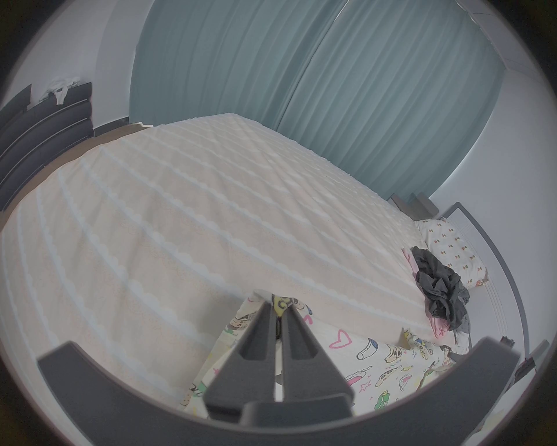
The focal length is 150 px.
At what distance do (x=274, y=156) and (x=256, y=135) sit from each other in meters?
0.214

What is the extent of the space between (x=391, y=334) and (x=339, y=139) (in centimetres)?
123.8

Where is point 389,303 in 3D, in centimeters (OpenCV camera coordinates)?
(29.1, 21.0, 30.9)

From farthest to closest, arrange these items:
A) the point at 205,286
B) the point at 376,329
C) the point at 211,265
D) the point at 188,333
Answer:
the point at 376,329, the point at 211,265, the point at 205,286, the point at 188,333

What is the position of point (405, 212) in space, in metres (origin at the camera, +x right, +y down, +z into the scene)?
(1.180, -0.099, 1.132)

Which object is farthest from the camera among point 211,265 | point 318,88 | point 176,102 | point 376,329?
point 176,102

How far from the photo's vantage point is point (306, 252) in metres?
0.312

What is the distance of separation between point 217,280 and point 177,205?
0.165 metres

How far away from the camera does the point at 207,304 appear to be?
6.83 inches

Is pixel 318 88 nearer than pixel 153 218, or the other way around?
pixel 153 218

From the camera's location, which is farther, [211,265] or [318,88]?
[318,88]

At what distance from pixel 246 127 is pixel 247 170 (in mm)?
471

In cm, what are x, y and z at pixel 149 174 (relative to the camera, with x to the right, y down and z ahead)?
(-29.1, -11.0, 26.7)

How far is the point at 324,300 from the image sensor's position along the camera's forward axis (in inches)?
9.87

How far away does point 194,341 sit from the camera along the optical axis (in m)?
0.136

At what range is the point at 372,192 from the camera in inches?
38.53

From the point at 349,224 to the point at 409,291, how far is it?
32.2 centimetres

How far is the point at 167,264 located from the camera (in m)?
0.182

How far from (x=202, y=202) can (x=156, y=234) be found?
10.9 cm

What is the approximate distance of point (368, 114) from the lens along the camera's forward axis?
2.862 ft

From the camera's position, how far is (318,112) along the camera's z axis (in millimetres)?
940

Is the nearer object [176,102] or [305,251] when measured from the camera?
[305,251]

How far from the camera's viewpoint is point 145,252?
175mm
